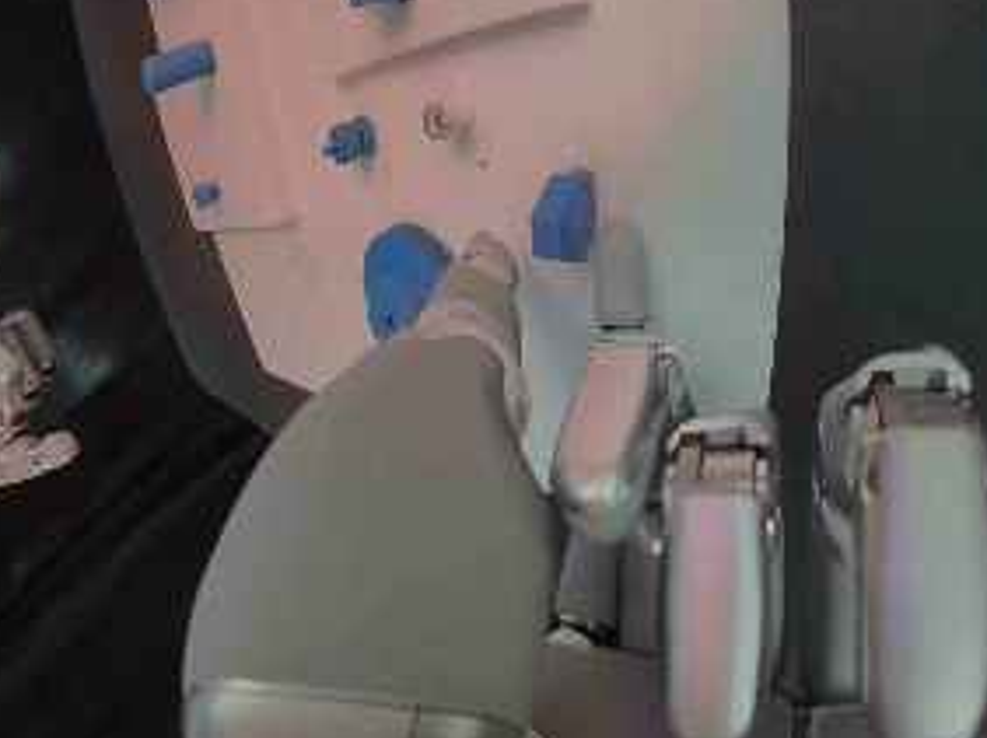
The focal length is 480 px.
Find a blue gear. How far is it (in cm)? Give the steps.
Location: (400, 264)
Opposite edges: (370, 323), (422, 232)
Size in pixels = √((422 − 370)² + (323 − 232)²) = 105 px
Actual size ≈ 4.1 cm
Distance = focal length × actual size / size in pixels = 480 × 4.1 / 105 = 18.7 cm
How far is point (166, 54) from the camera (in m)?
0.173
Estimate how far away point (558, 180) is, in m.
0.134
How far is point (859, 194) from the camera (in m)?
0.101
